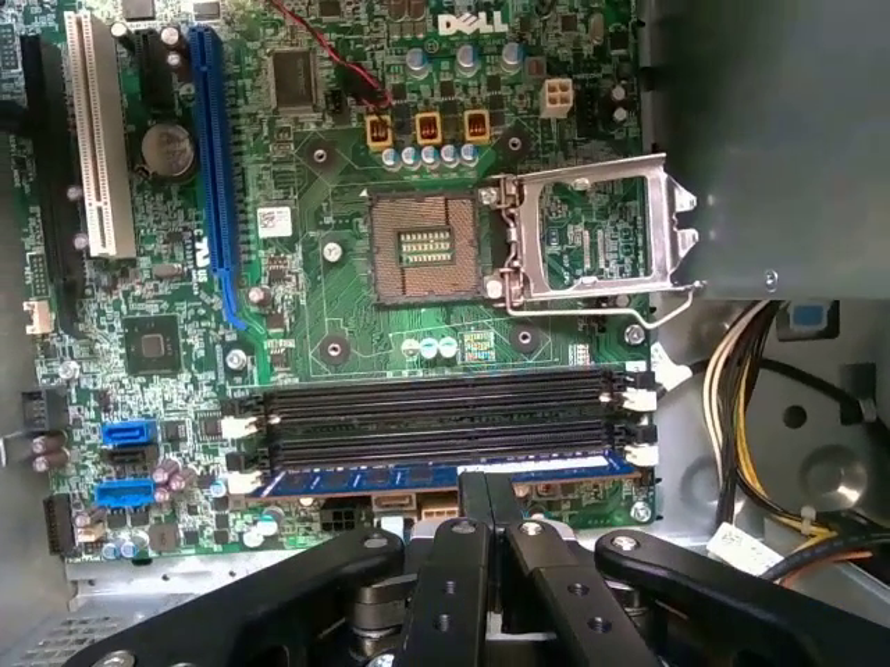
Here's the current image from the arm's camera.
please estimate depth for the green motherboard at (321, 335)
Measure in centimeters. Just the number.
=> 21.5
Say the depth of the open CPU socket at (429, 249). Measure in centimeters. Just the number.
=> 21.2
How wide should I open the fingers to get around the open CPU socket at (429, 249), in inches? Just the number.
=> 1.6
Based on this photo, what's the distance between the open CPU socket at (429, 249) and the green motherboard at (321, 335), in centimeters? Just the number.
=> 5.4
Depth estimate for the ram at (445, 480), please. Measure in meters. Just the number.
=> 0.195
